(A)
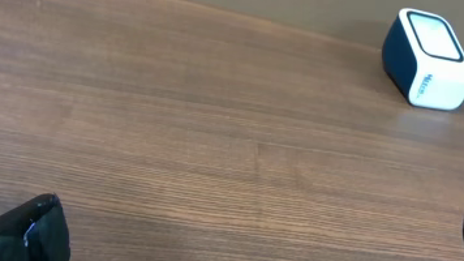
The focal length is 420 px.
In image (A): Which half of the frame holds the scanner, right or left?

Right.

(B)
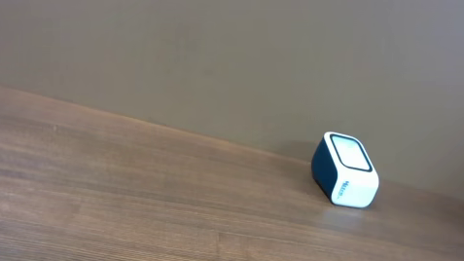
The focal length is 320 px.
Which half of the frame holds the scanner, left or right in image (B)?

Right.

